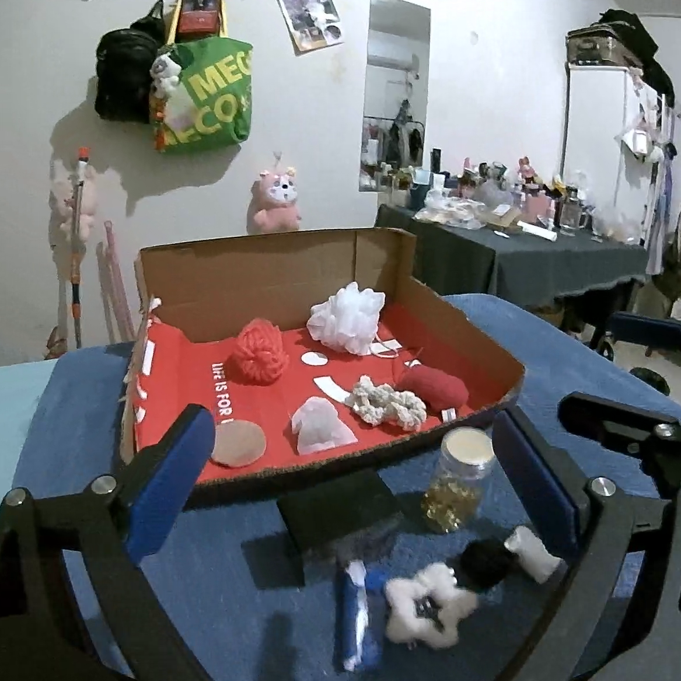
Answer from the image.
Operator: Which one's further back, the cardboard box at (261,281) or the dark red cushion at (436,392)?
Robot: The cardboard box
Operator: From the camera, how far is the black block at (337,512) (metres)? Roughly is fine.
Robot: 0.18 m
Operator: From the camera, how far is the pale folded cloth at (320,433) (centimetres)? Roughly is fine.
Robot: 30 cm
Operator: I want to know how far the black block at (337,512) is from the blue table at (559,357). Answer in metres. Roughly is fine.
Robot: 0.42 m
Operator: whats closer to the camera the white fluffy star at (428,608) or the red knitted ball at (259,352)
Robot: The white fluffy star
